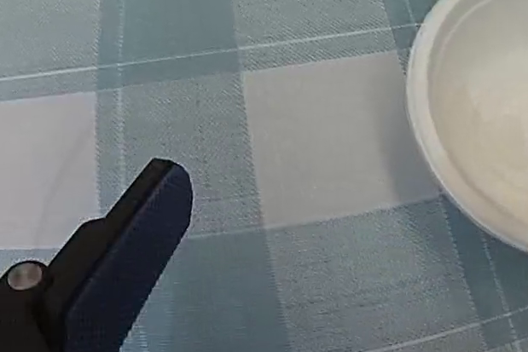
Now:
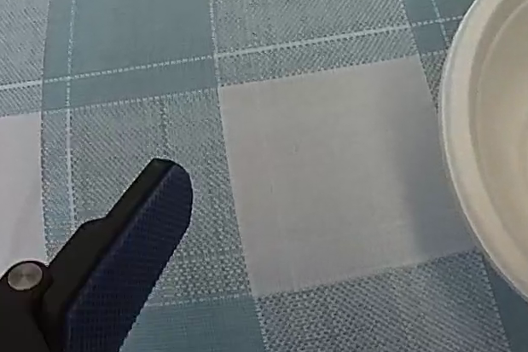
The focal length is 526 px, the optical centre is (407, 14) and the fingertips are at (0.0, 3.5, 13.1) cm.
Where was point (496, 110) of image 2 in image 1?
[453, 88]
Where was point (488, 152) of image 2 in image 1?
[448, 120]
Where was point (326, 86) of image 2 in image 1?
[323, 72]
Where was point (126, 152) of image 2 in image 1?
[165, 122]
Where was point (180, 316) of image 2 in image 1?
[204, 247]
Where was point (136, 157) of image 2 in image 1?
[175, 124]
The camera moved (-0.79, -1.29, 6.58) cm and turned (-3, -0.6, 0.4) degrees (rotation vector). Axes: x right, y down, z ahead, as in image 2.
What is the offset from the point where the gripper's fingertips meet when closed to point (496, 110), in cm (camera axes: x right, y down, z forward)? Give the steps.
In image 1: (453, 88)
Lens distortion: small
Without the rotation = (453, 88) rotated by (3, 0.6, -0.4) degrees = (459, 60)
Shift in y = 60 - 110 = -50 px
Pixels from centre = 60 - 14 = 46 px
Depth = (focal length · move down - pixels from centre · move ahead) / shift = (526 · (-1.29) - 46 · 6.58) / (-50) = (-678.54 - 302.68) / (-50) = -981.22 / (-50) = 19.6 cm
Right of the camera = (x - centre x) · depth / focal length = (496 - 407) · 19.6 / 526 = 3.3 cm
Down from the camera = (y - centre y) · depth / focal length = (110 - 14) · 19.6 / 526 = 3.6 cm
Offset = (right, down, depth) - fingertips = (3.3, 3.6, 19.6) - (0.0, 3.5, 13.1) = (3.3, 0.1, 6.5) cm
Between the fingers? no
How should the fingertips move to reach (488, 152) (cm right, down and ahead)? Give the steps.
In image 1: (448, 120)
Lens distortion: small
Without the rotation = (448, 120) rotated by (3, 0.6, -0.4) degrees = (454, 91)
Shift in y = 91 - 152 = -61 px
Pixels from centre = 91 - 14 = 77 px
Depth = (focal length · move down - pixels from centre · move ahead) / shift = (526 · (-1.29) - 77 · 6.58) / (-61) = (-678.54 - 506.66) / (-61) = -1185.2 / (-61) = 19.4 cm
Right of the camera ≈ 3.1 cm
Down from the camera ≈ 5.3 cm
Offset = (right, down, depth) - fingertips = (3.1, 5.3, 19.4) - (0.0, 3.5, 13.1) = (3.1, 1.8, 6.3) cm
Between the fingers? no
